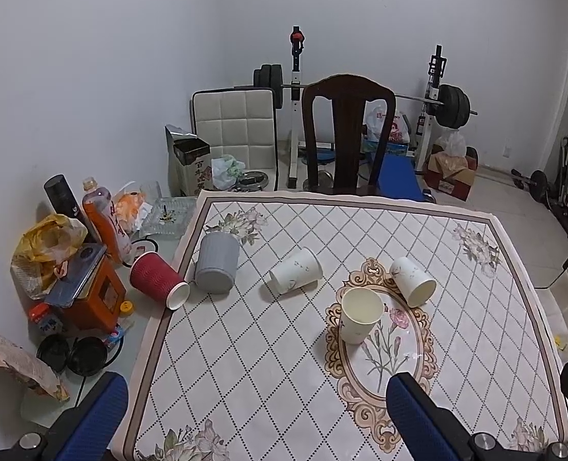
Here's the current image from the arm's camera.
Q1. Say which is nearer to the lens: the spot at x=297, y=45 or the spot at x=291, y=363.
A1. spot at x=291, y=363

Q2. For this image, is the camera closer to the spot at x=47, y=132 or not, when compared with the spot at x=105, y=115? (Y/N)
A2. Y

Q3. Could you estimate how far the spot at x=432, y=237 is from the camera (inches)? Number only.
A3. 30.0

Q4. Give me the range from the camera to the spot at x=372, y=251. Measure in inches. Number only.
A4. 28.3

